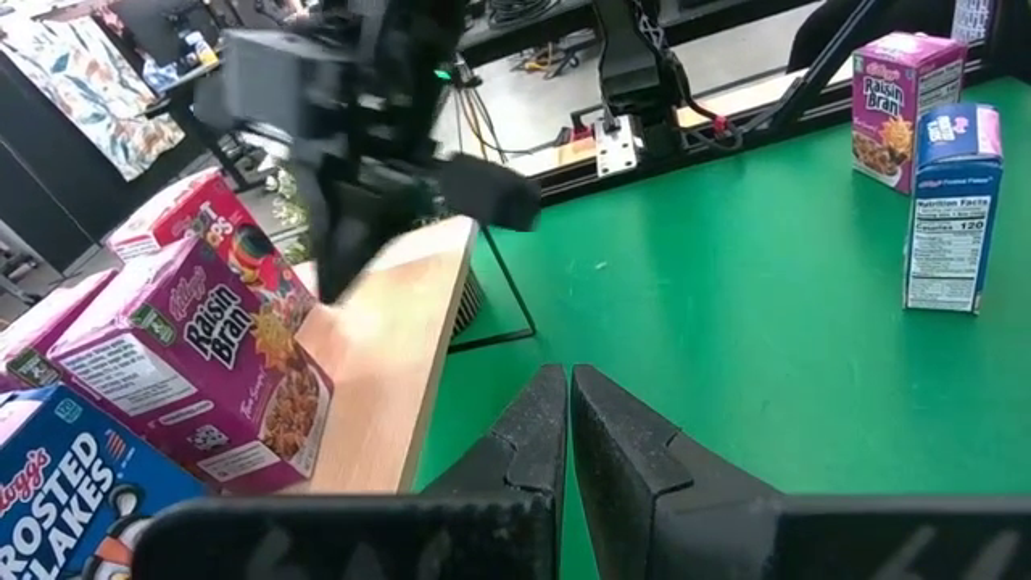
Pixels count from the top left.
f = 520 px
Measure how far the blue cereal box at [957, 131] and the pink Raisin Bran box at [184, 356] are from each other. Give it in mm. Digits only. 444
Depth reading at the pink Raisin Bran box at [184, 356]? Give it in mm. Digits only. 216
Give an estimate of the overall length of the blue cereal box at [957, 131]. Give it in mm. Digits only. 138
